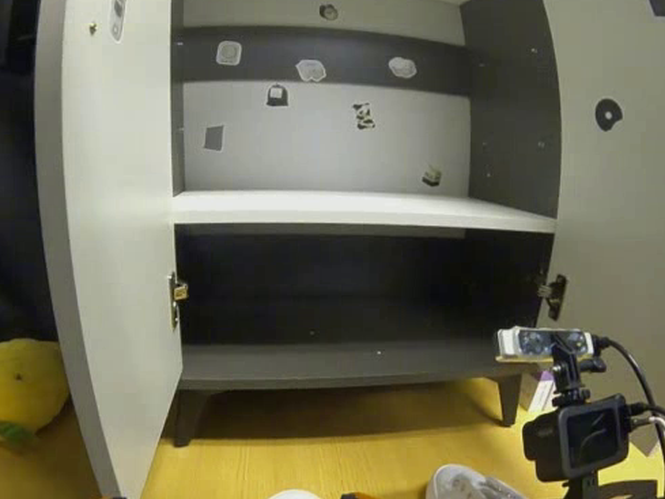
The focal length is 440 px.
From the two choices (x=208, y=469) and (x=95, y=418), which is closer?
(x=95, y=418)

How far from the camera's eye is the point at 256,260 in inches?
27.58

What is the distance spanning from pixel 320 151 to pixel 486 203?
279mm

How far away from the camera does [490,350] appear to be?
54.4 cm

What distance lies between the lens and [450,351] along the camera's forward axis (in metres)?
0.535

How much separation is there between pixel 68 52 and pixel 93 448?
24.8 centimetres

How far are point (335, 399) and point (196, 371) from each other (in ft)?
0.797

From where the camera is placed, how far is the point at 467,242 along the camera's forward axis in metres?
0.736

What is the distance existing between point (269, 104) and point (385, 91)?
0.199 metres

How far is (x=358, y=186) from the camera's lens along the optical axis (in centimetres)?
72.7

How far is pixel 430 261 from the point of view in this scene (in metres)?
0.767

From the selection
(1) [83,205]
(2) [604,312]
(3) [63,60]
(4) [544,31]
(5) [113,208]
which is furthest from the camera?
(4) [544,31]

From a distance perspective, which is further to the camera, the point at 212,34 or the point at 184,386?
the point at 212,34

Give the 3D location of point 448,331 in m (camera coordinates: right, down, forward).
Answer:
(0.170, 0.127, 0.600)

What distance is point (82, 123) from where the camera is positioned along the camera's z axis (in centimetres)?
18.6

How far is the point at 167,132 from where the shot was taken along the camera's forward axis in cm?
39.4

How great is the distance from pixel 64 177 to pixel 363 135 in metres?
0.597

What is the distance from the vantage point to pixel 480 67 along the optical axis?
2.168 ft

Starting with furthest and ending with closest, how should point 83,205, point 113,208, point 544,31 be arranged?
point 544,31 → point 113,208 → point 83,205

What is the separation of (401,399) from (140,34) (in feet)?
2.005

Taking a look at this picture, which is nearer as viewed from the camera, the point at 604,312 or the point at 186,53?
the point at 604,312

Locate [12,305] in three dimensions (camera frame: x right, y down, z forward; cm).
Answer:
(-66.3, 11.8, 72.2)

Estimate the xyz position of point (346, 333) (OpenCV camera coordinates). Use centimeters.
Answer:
(2.0, 12.7, 57.4)
